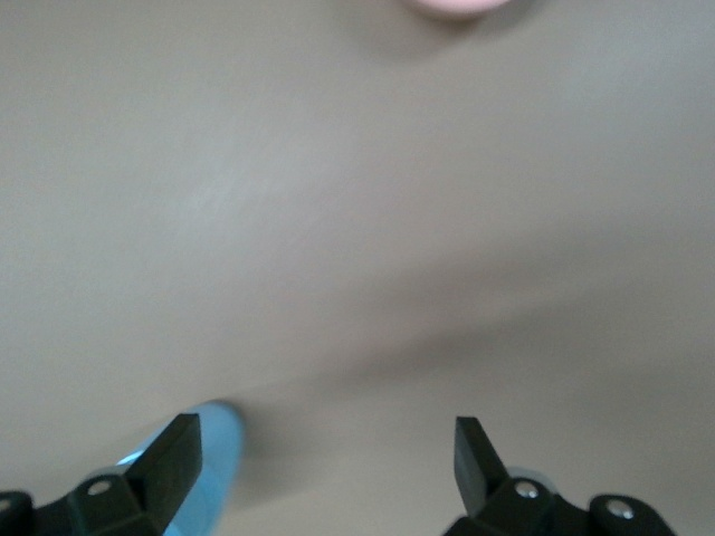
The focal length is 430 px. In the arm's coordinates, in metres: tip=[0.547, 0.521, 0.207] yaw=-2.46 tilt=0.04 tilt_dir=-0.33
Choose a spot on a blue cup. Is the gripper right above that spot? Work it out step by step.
Blue cup: at (215, 460)
Going straight down, the gripper lands at: (350, 319)
Offset right in the picture ≈ -0.102 m
Offset up in the picture ≈ -0.094 m
Picture right, in the arm's axes = (cos(yaw), sin(yaw)) = (cos(-2.46), sin(-2.46)) = (-0.777, -0.630)
Picture up, in the arm's axes = (-sin(yaw), cos(yaw)) = (0.630, -0.777)
Move = offset right × picture right + offset up × picture up = -0.102 × (-0.777, -0.630) + (-0.094) × (0.630, -0.777) = (0.020, 0.137) m
Goal = tip + move = (0.547, 0.521) + (0.020, 0.137) = (0.567, 0.658) m
Length of the move = √(0.020² + 0.137²) = 0.138 m
Lined up (within 0.02 m)? 0.138 ≥ 0.02, so no
